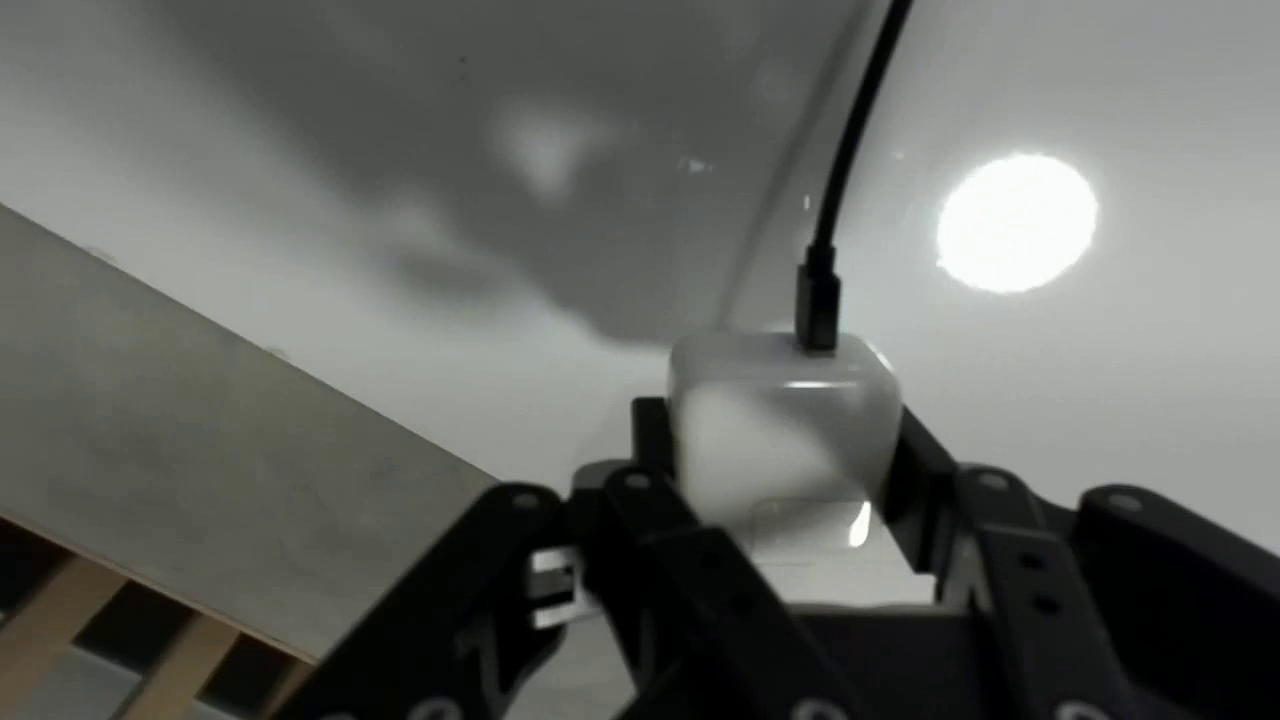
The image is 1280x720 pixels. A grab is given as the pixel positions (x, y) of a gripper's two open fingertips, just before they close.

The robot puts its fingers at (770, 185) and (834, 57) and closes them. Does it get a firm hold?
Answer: No

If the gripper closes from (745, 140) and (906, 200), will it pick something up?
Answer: Yes

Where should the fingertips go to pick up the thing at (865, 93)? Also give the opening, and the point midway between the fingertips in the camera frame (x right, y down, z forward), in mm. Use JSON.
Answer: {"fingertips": [[735, 111], [947, 174]], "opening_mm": 51, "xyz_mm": [45, -49, 165]}

